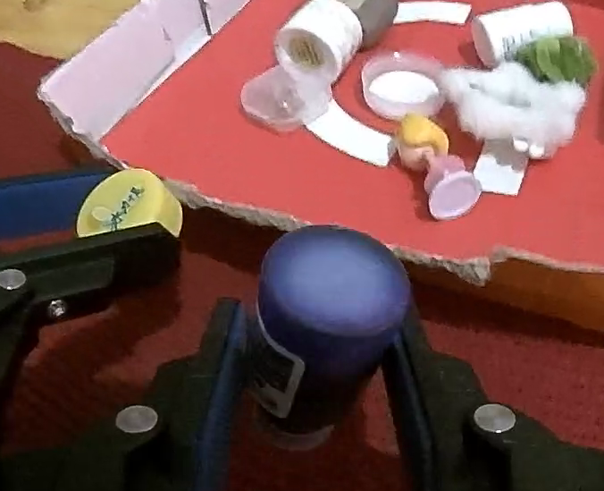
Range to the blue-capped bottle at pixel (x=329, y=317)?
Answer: about 9.3 centimetres
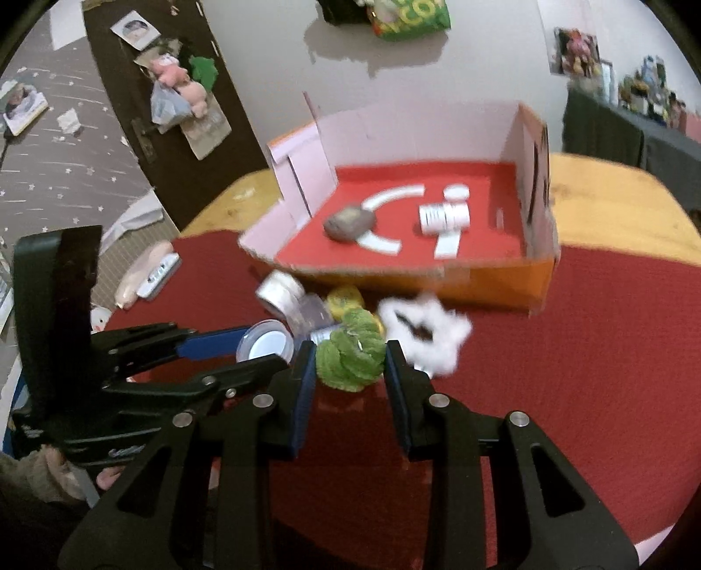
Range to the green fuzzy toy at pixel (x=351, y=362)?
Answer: about 10.8 centimetres
